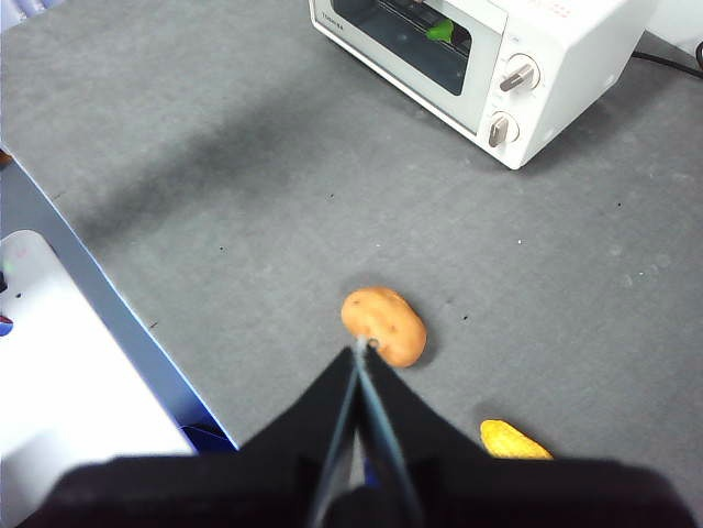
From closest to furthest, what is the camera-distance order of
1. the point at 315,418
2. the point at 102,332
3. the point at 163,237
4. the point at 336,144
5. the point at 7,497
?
the point at 315,418 < the point at 7,497 < the point at 102,332 < the point at 163,237 < the point at 336,144

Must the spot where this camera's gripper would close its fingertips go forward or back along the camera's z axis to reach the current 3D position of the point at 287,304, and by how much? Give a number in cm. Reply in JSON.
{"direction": "forward", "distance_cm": 39.8}

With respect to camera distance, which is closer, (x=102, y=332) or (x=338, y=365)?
(x=338, y=365)

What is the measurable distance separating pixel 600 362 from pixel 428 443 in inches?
18.98

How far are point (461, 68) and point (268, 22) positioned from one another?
1.123 ft

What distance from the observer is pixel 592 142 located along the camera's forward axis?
2.064 ft

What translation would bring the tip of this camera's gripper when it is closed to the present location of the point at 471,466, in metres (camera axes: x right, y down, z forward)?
(0.013, -0.002, -0.077)

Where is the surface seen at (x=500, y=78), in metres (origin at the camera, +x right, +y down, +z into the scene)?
(0.141, -0.185, 0.500)

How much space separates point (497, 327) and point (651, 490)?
47.9 cm

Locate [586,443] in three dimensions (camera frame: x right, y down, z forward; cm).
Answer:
(21.1, 17.0, 46.5)

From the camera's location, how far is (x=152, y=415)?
47.7 cm

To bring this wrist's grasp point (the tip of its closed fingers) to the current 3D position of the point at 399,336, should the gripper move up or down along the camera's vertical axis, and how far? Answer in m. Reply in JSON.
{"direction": "down", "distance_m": 0.043}

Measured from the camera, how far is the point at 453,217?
58.0 centimetres

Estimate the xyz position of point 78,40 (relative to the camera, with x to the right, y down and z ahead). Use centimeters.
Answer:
(-40.9, -32.3, 72.1)

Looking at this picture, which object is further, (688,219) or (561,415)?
(688,219)

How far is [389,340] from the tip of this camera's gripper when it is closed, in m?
0.333

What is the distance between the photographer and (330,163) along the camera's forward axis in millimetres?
618

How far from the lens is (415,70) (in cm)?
60.3

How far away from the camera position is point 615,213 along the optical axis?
1.903ft

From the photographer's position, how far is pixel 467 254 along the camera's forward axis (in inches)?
21.96

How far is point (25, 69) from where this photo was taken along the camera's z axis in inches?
27.32

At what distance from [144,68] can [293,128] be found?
0.240 meters

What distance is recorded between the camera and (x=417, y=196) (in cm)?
59.4

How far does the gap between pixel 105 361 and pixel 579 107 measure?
0.589 m

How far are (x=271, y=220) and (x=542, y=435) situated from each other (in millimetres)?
364

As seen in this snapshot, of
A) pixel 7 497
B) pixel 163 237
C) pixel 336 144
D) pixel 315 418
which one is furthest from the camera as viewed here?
pixel 336 144
